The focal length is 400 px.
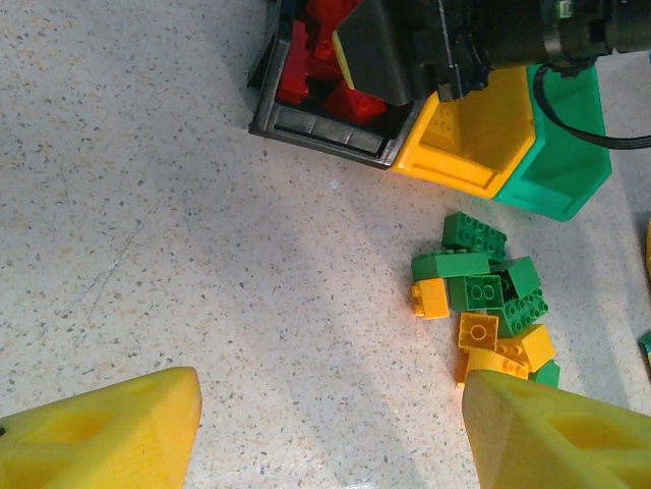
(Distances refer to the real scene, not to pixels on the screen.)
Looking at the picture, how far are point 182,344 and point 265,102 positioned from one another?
0.170m

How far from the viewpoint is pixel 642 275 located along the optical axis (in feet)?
1.777

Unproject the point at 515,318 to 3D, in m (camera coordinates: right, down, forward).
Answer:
(0.183, 0.071, 0.379)

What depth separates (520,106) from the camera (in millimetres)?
358

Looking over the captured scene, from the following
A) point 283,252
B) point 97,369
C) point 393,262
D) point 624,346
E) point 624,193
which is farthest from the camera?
point 624,193

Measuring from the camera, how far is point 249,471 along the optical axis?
0.852 feet

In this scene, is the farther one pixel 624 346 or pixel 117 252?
pixel 624 346

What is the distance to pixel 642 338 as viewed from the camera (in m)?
0.506

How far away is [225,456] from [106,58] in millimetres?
280

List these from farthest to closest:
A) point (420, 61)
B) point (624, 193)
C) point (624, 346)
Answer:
point (624, 193)
point (624, 346)
point (420, 61)

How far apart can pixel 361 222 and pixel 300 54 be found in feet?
0.467

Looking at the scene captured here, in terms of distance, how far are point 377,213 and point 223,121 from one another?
150 mm

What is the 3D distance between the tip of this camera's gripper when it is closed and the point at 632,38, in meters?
0.186

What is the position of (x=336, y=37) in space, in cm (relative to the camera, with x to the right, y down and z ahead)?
(0.6, -11.7, 22.3)

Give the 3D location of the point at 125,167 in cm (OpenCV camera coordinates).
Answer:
(-13.3, -5.1, 26.2)

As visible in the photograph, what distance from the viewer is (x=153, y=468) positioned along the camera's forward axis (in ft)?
0.232

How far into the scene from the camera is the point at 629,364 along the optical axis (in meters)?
0.483

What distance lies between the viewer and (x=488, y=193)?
37.4 cm

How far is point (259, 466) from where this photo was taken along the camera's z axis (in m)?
0.263

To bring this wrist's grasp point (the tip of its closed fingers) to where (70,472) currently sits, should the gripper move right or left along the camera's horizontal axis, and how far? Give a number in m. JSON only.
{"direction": "left", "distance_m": 0.036}

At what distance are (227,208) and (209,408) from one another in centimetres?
13.7

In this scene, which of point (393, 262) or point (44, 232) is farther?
point (393, 262)

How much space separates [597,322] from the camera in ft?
1.546

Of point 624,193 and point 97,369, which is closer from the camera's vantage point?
point 97,369

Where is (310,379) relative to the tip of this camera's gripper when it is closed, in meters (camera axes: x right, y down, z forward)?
(-0.012, 0.066, 0.199)

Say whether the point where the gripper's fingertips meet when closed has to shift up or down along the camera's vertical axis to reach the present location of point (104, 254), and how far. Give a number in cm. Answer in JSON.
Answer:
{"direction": "up", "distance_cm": 2.8}
